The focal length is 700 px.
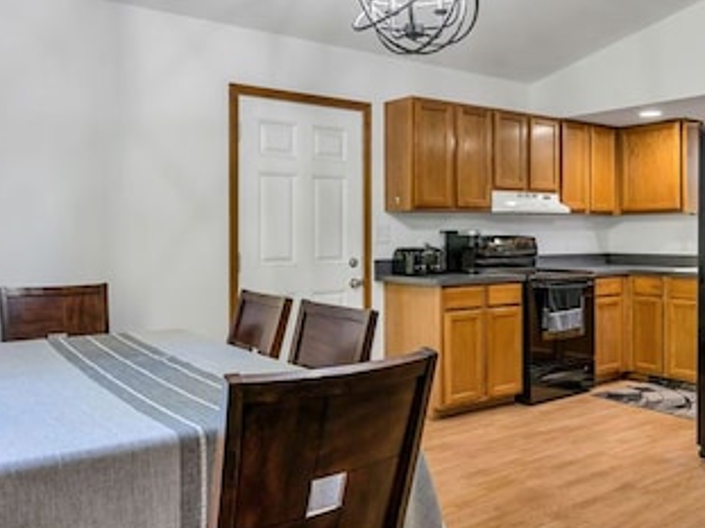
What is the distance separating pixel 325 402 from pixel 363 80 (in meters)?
3.71

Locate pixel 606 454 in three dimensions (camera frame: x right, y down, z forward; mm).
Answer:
(1329, 989, 3602)

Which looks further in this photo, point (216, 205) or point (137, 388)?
point (216, 205)

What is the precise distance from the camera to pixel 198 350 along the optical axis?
8.18 feet

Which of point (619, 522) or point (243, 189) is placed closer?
point (619, 522)

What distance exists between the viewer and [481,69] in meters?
5.10

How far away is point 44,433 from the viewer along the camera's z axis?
149 cm

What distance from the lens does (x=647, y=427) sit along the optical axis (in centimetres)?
407

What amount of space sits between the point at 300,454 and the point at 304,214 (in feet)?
10.5

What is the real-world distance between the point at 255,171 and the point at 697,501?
111 inches

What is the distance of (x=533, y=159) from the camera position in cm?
508

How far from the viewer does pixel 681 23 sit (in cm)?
449

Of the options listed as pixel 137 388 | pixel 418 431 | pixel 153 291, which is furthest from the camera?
pixel 153 291

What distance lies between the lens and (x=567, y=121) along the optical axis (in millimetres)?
5288

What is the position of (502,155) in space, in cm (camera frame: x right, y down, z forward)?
(107, -77, 490)

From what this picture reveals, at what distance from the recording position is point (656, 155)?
5.40 m

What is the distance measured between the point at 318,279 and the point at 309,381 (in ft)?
10.7

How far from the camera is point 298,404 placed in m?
1.14

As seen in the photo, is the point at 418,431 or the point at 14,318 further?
the point at 14,318

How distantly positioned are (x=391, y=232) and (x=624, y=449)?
6.60ft

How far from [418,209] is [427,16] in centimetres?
128

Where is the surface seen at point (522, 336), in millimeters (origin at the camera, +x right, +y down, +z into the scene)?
(1150, 484, 4661)

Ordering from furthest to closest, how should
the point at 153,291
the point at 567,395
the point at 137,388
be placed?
the point at 567,395 > the point at 153,291 > the point at 137,388
